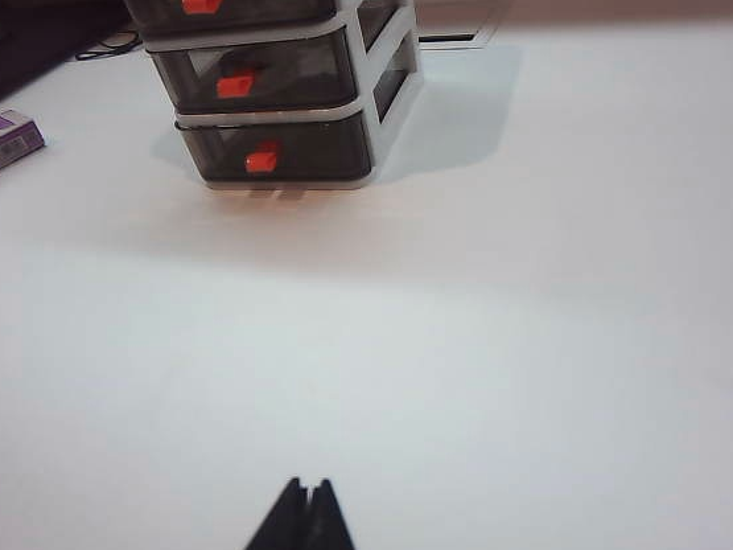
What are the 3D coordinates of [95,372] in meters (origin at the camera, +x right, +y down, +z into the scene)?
(-0.137, 0.049, 0.305)

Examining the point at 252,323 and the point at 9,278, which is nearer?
the point at 252,323

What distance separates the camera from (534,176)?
14.07 inches

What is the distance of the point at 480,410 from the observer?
0.242 meters

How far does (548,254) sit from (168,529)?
8.34 inches

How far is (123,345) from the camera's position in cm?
31.6

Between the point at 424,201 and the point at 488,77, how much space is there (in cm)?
16.6

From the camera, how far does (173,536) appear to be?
0.228 meters

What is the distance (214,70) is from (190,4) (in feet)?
0.163

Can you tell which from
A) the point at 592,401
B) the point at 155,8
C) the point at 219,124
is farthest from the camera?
the point at 219,124

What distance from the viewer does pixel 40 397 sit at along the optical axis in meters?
0.300

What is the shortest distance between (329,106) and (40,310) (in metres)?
0.208

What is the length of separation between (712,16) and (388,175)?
0.989ft

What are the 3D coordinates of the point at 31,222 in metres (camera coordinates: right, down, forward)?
(-0.243, -0.038, 0.438)

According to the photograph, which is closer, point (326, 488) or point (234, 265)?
point (326, 488)

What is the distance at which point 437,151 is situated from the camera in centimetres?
40.1

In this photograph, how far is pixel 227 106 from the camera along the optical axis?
369 mm

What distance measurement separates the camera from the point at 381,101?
416 millimetres

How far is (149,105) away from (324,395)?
16.17 inches

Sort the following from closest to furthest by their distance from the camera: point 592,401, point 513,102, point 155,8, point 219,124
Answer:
point 592,401 → point 155,8 → point 219,124 → point 513,102

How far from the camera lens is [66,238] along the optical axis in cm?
41.2

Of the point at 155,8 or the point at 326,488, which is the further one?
the point at 155,8

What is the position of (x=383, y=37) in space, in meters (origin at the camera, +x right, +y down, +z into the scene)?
(0.011, -0.156, 0.395)
